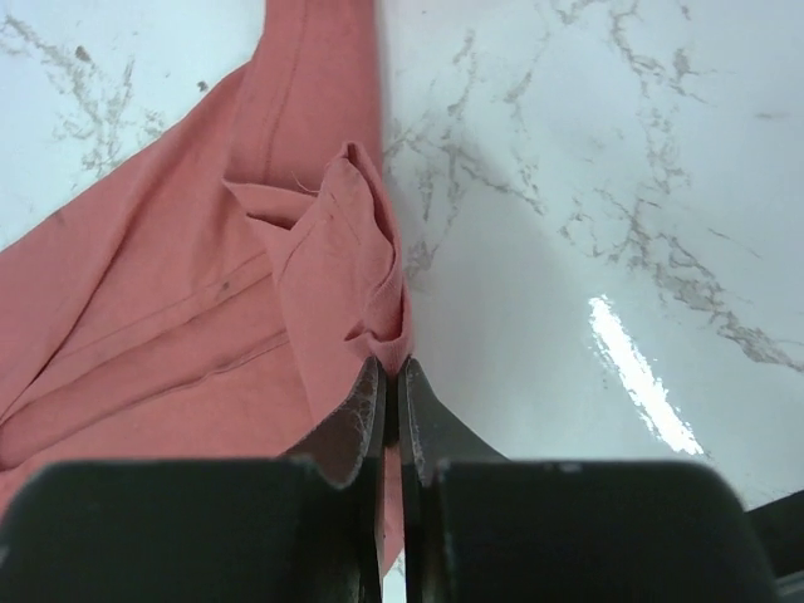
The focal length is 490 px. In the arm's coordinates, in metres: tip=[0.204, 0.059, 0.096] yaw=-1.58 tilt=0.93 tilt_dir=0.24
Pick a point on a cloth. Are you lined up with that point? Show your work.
Cloth: pixel (196, 310)
Where the gripper would land, going straight down: (453, 351)
Offset right in the image ≈ -0.137 m
Offset up in the image ≈ 0.021 m
Image right, in the arm's axes = (cos(yaw), sin(yaw)) = (cos(-1.58), sin(-1.58)) = (-0.009, -1.000)
Image up, in the arm's axes = (-sin(yaw), cos(yaw)) = (1.000, -0.009)
Move = offset right × image right + offset up × image up = -0.137 × (-0.009, -1.000) + 0.021 × (1.000, -0.009) = (0.022, 0.137) m
Goal = tip + move = (0.204, 0.059) + (0.022, 0.137) = (0.226, 0.196) m
Distance to move = √(0.022² + 0.137²) = 0.139 m
Lined up (within 0.02 m)? 0.139 ≥ 0.02, so no
